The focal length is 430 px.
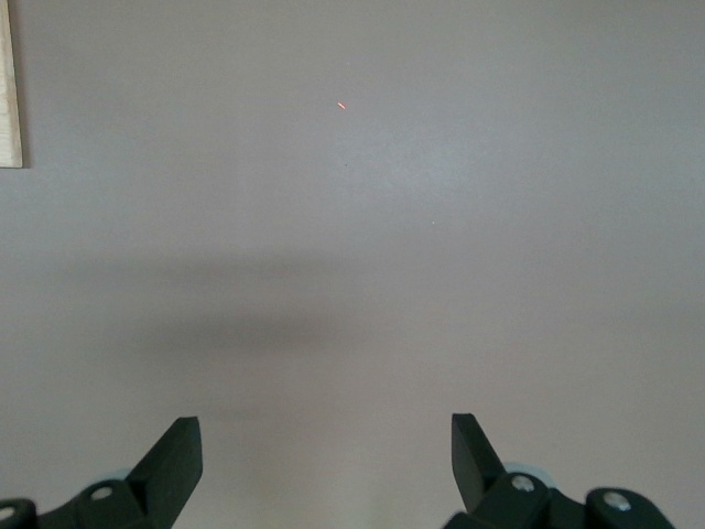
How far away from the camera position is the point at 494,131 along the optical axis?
55.9 centimetres

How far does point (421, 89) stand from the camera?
548 mm

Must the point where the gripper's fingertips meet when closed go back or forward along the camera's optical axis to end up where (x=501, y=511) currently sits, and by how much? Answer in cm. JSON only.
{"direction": "back", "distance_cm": 6.9}

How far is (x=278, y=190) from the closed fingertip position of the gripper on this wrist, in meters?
0.439

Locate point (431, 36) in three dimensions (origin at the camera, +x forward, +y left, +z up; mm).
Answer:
(538, -97, 292)

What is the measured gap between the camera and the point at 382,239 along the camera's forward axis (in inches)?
22.71

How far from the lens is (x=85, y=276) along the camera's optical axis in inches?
22.57

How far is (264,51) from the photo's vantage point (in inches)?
21.09

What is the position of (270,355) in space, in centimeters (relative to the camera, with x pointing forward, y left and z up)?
(59.7, 11.9, -12.5)

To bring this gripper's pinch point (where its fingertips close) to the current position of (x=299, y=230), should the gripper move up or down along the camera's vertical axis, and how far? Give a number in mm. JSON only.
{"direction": "up", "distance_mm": 107}

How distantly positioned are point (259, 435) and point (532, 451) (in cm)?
40.5

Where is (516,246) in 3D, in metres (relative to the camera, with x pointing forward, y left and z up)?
(0.583, -0.221, 0.027)

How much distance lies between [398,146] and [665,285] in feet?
1.403

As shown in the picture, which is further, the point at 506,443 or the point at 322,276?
the point at 506,443

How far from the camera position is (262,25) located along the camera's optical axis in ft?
1.742

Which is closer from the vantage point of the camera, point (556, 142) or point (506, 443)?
point (556, 142)

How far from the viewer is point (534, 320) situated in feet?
1.969

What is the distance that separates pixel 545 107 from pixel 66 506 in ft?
2.019

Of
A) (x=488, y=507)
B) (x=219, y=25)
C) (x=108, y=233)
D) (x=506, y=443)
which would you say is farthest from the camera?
(x=506, y=443)

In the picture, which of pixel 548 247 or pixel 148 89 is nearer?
pixel 148 89

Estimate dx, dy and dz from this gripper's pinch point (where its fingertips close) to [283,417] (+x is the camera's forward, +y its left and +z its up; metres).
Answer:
(0.448, 0.092, -0.157)

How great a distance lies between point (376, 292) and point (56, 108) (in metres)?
0.477

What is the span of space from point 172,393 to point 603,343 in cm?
62.0

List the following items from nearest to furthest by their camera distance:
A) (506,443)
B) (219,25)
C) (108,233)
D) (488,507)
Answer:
(488,507)
(219,25)
(108,233)
(506,443)

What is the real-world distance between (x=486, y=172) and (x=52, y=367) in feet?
2.151

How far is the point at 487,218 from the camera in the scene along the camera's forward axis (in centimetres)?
57.6

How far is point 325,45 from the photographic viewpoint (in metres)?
0.537
